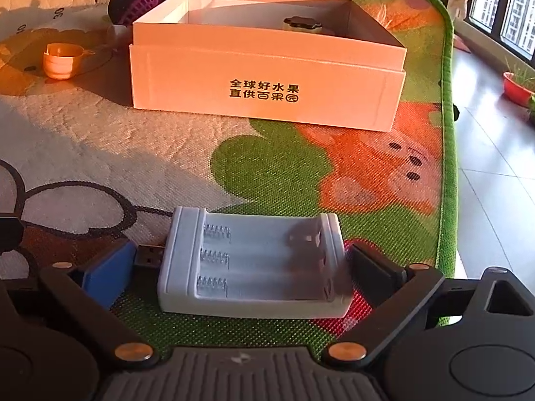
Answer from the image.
Measured end to end, the white battery charger is approximately 68 mm.
The white battery charger sits 127 mm from the camera.
